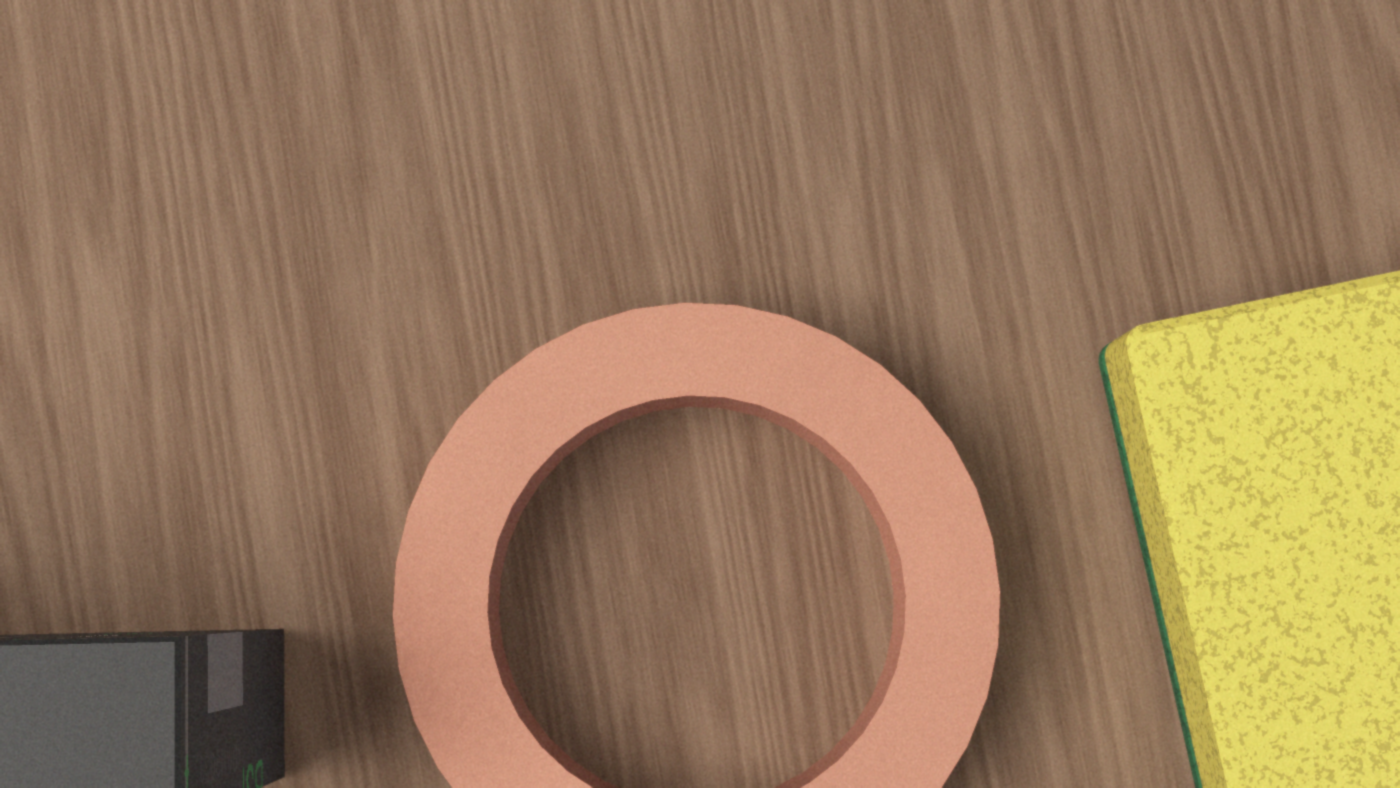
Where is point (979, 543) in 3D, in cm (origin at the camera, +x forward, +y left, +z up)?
(39.8, -5.1, -2.7)

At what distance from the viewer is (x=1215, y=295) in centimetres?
42.6

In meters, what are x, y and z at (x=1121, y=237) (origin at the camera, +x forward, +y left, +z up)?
(0.427, -0.082, 0.031)

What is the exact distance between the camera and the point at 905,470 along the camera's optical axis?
15.71 inches

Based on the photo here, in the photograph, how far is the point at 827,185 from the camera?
42.8 centimetres

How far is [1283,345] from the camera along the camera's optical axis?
395mm

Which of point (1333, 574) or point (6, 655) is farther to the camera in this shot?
point (1333, 574)

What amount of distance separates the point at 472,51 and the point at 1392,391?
186 mm

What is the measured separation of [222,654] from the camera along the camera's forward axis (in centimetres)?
36.4

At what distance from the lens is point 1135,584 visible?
1.382ft

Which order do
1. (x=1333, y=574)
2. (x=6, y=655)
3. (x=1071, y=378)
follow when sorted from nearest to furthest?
1. (x=6, y=655)
2. (x=1333, y=574)
3. (x=1071, y=378)

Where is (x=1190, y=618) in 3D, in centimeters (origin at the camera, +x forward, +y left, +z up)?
(39.2, -8.8, -4.0)

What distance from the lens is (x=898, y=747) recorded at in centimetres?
39.4

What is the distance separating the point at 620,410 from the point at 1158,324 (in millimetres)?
99

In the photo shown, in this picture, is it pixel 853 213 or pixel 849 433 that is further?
pixel 853 213

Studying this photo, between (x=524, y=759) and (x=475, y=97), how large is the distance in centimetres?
13.0

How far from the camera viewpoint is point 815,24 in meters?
0.431

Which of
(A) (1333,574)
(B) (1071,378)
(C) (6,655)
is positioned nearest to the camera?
(C) (6,655)

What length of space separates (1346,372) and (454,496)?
16.3 cm

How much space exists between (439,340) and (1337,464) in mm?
170

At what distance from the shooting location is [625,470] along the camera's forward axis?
1.388 ft

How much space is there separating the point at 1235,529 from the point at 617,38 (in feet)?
0.498
